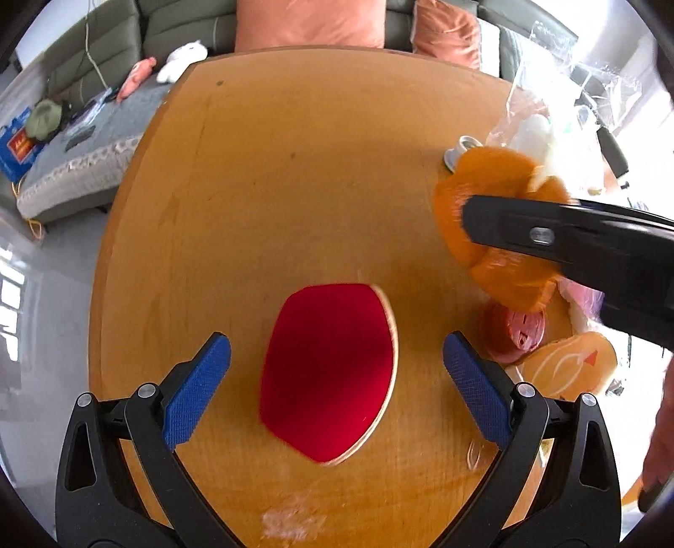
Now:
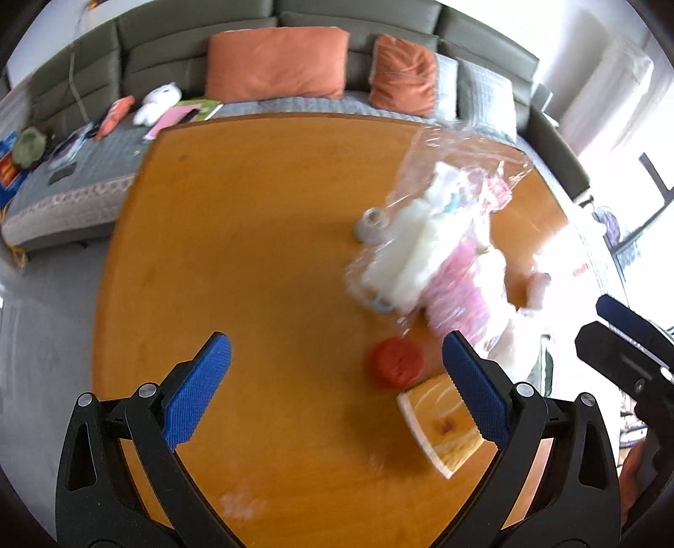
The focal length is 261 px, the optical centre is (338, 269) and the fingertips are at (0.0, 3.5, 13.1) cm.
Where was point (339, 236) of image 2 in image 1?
[424, 165]
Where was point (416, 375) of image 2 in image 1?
[538, 341]
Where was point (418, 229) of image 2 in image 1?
[545, 146]
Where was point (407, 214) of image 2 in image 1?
[531, 127]
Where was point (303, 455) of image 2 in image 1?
[384, 455]
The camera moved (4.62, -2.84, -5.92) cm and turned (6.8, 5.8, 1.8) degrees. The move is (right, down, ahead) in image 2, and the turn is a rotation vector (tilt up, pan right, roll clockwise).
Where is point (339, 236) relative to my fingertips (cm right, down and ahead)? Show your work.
In image 1: (424, 165)
Lens distortion: too large to triangulate
Estimated depth: about 26.4 cm
Right of the camera = (x - centre x) * depth / focal length = (339 - 338) * 26.4 / 261 = 0.1 cm
Down from the camera = (y - centre y) * depth / focal length = (236 - 269) * 26.4 / 261 = -3.3 cm
Offset = (right, down, depth) - fingertips = (0.1, -3.3, 26.4) - (0.0, 3.5, 13.1) = (0.1, -6.8, 13.3) cm
Between the fingers? no
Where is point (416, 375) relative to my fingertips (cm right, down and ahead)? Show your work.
In image 1: (538, 341)
Lens distortion: too large to triangulate
Estimated depth: about 18.0 cm
Right of the camera: about 5.9 cm
Down from the camera: about 8.1 cm
Offset = (right, down, depth) - fingertips = (5.9, 8.1, 18.0) - (0.0, 3.5, 13.1) = (5.9, 4.6, 4.9) cm
Between the fingers? no
